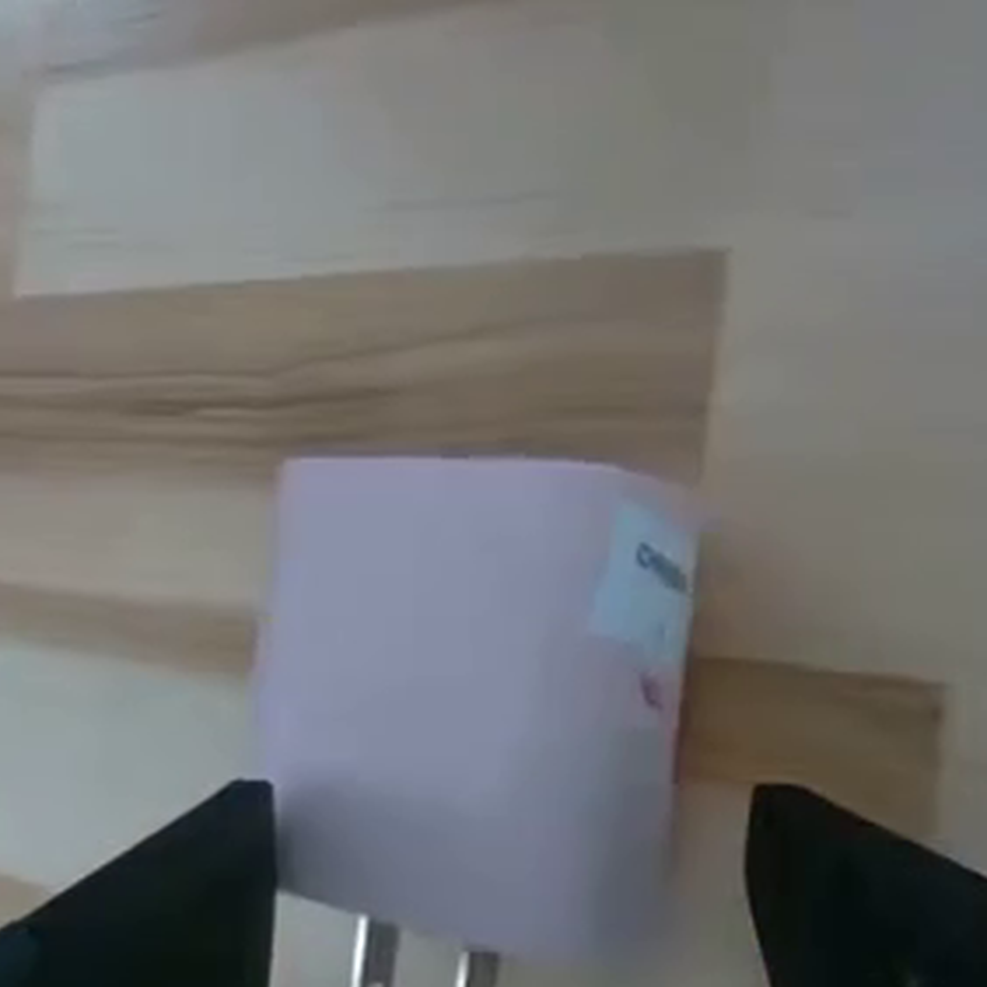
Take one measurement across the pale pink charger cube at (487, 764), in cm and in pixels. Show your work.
Real span: about 3.9 cm
Edge pixels: (259, 744), (674, 781)
Span in pixels = sqrt((674 - 259)^2 + (781 - 744)^2) = 417 px
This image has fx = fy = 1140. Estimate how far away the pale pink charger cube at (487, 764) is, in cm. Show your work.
Distance from the camera = focal length * real span / span in pixels = 1140 * 3.9 / 417 = 10.7 cm
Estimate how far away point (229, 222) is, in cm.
15.3
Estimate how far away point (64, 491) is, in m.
0.166
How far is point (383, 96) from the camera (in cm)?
14.2
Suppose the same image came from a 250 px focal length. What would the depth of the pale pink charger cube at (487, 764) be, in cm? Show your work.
Distance from the camera = focal length * real span / span in pixels = 250 * 3.9 / 417 = 2.3 cm
